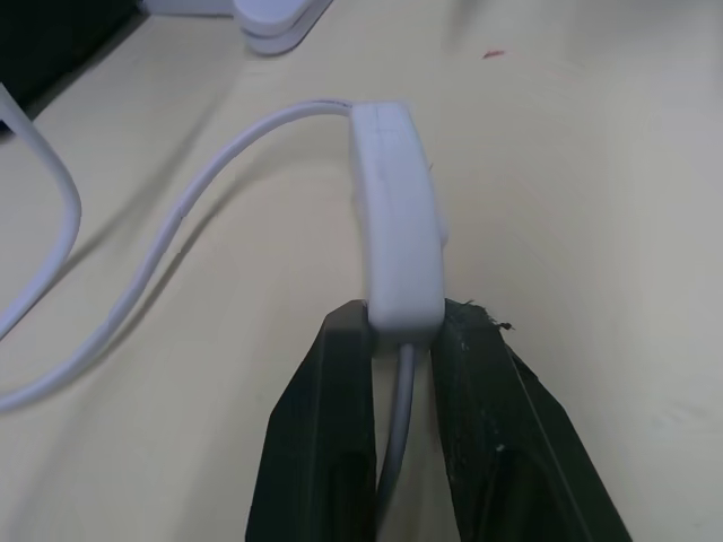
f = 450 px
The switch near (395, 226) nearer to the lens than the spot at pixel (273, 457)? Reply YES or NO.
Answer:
NO
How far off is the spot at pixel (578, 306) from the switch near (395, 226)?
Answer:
About 1.9 in apart.
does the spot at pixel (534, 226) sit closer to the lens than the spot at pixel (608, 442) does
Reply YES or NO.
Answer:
NO
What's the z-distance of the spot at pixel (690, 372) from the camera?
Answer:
It's about 3.5 in away.
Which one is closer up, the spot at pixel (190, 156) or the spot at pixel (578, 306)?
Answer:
That would be the spot at pixel (578, 306).
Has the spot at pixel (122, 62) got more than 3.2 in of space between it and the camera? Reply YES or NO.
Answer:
YES
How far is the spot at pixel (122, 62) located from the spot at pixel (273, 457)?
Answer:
8.3 in
